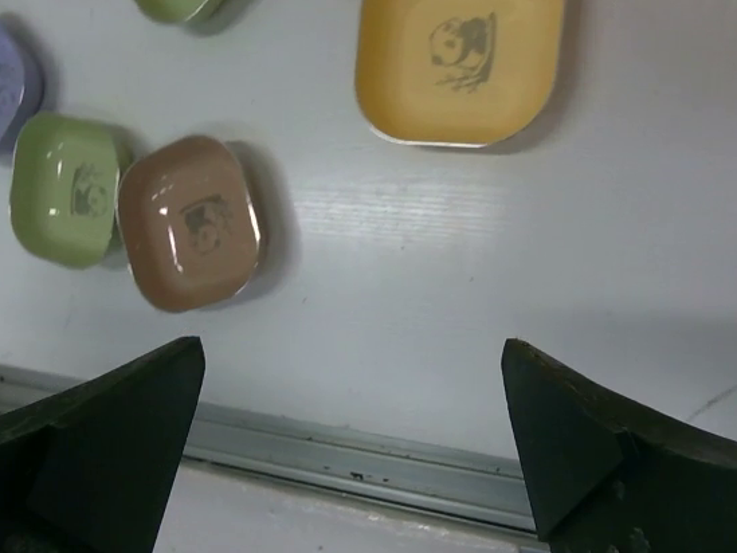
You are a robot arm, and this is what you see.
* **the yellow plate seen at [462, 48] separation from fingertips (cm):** 32
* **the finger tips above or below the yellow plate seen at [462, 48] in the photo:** below
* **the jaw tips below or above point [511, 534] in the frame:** above
